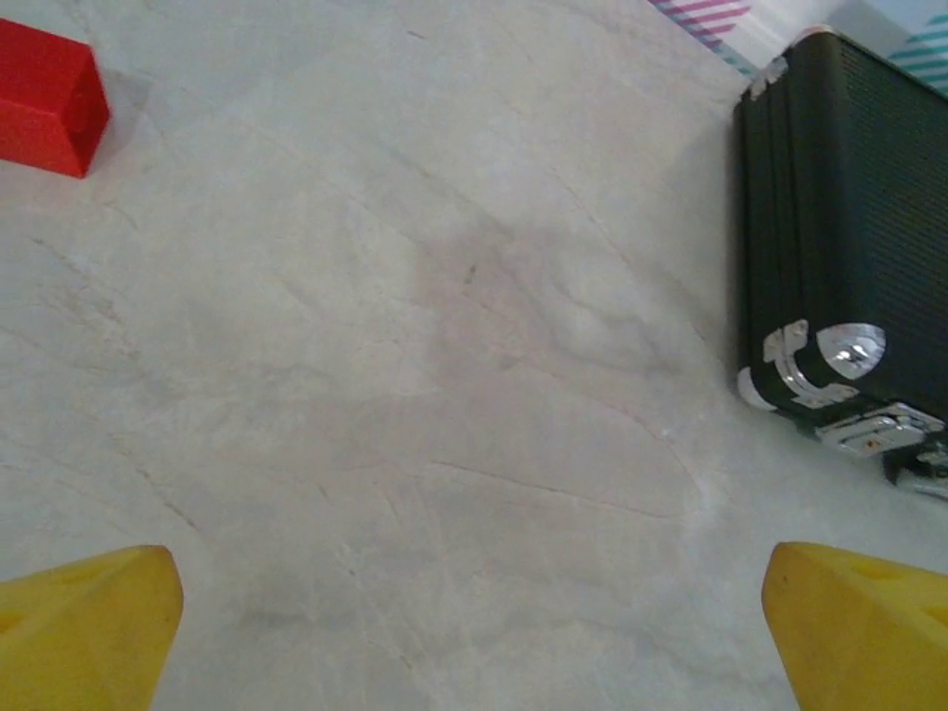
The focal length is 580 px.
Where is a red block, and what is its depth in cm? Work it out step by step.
Location: (43, 97)
Endpoints: (55, 36), (55, 172)
Apparent span = 172 - 36 = 136 px
Actual span: about 4.3 cm
Depth = focal length * actual span / apparent span = 580 * 4.3 / 136 = 18.3 cm
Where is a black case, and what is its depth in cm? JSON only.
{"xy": [850, 237], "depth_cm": 23.1}
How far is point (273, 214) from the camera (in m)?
0.227
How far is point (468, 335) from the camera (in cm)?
23.6
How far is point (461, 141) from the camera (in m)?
0.275
